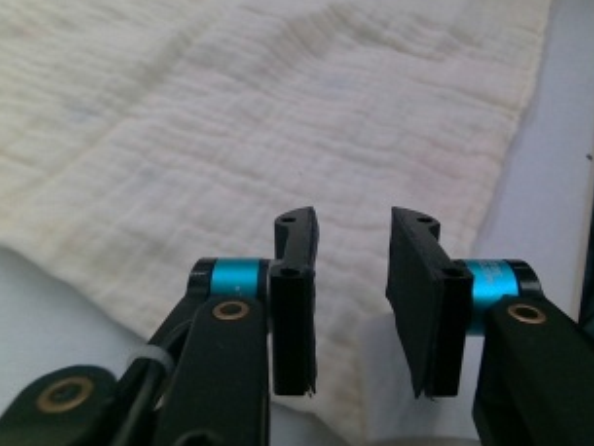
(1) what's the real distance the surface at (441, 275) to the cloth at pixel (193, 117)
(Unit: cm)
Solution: 12.4 cm
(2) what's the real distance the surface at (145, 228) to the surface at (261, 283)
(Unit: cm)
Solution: 7.2 cm
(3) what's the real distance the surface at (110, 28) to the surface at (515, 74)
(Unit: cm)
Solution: 19.0 cm
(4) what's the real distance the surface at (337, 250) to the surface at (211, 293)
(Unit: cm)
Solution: 6.6 cm
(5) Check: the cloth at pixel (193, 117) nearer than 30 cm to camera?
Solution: Yes
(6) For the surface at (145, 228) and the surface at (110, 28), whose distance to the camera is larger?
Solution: The surface at (110, 28)
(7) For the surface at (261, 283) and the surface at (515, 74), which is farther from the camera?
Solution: The surface at (515, 74)
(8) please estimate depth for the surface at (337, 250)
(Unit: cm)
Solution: 13.9 cm
